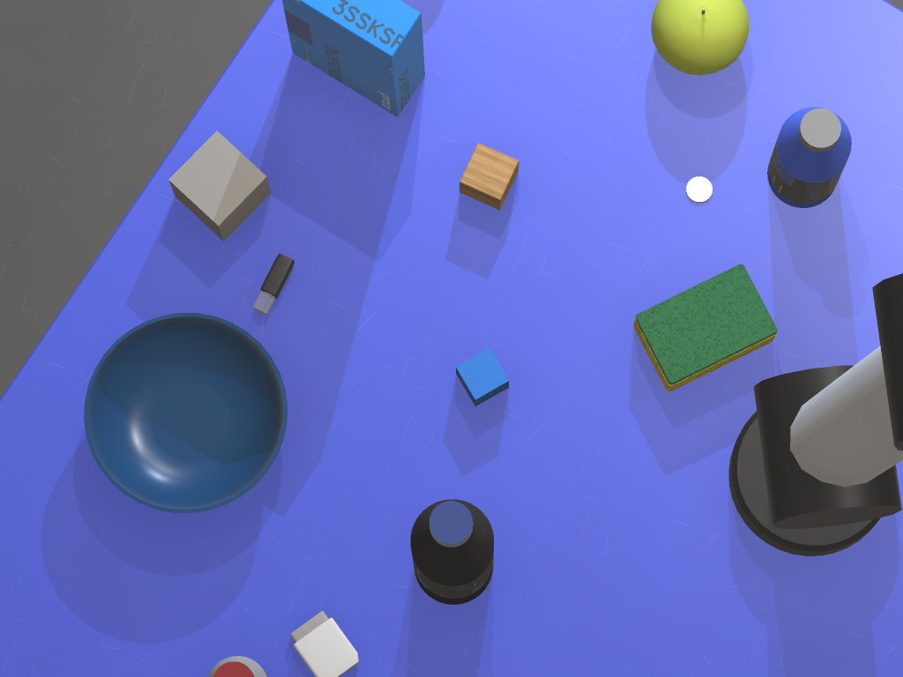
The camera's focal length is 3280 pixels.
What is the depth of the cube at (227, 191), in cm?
260.0
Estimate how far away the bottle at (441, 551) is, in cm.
234.9
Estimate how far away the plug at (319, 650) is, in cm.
244.3
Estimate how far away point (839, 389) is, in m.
2.204
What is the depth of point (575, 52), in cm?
256.0
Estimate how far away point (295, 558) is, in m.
2.484
